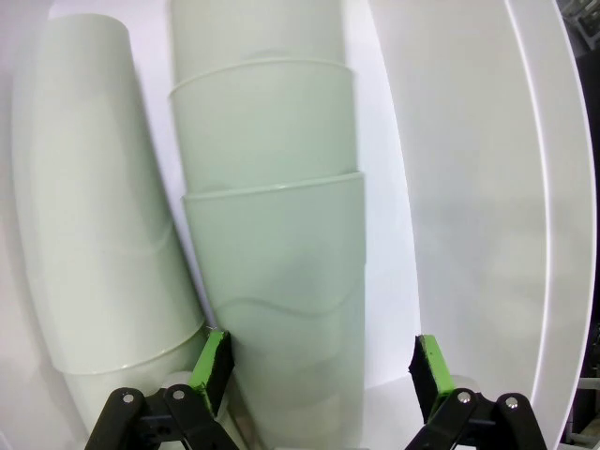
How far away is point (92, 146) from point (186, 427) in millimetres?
108

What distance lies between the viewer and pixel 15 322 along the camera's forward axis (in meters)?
0.21

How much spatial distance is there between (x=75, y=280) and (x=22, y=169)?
0.179 feet

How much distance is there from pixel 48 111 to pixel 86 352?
0.10 meters

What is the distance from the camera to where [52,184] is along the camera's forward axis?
0.347 feet

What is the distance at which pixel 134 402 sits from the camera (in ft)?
0.27

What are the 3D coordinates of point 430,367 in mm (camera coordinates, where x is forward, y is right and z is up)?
(103, 45, -44)

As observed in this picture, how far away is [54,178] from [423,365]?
0.16 meters

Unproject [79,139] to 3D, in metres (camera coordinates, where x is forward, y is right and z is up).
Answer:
(0.109, -0.088, 0.039)

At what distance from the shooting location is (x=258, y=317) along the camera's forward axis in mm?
126

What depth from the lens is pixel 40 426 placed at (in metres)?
0.21

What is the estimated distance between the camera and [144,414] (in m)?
0.08

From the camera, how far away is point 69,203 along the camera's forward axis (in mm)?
108

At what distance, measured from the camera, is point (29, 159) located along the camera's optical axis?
103 mm

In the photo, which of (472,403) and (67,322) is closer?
(472,403)

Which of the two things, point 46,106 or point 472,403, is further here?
point 46,106

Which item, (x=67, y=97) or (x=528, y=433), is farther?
(x=67, y=97)

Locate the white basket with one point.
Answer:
(470,188)
